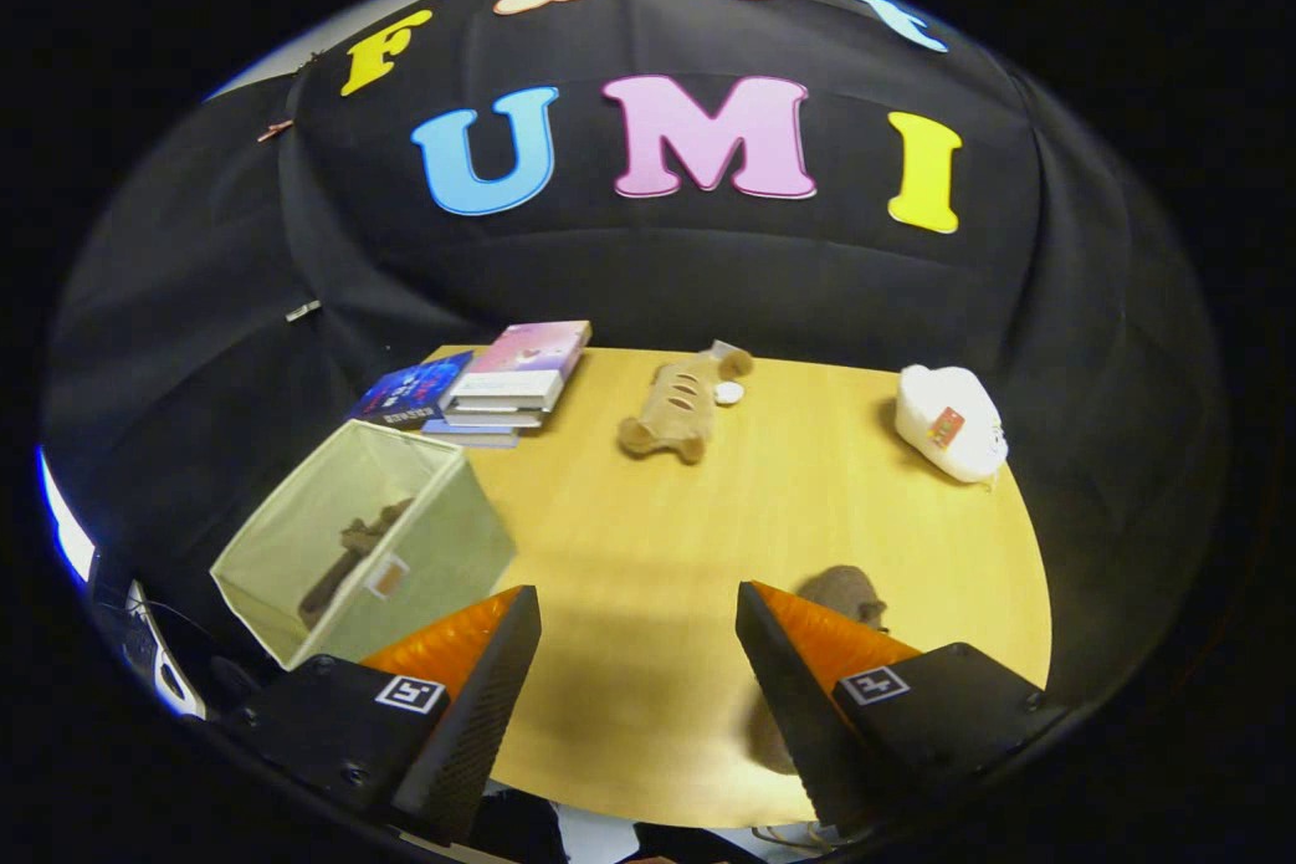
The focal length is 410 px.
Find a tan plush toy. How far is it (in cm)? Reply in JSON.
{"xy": [681, 405], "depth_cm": 52.2}
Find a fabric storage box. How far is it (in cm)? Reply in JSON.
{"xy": [438, 561], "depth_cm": 29.9}
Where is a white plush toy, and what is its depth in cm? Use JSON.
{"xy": [946, 414], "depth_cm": 37.6}
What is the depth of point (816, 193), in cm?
55.3
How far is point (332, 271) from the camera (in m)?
0.801
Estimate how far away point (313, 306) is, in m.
0.830
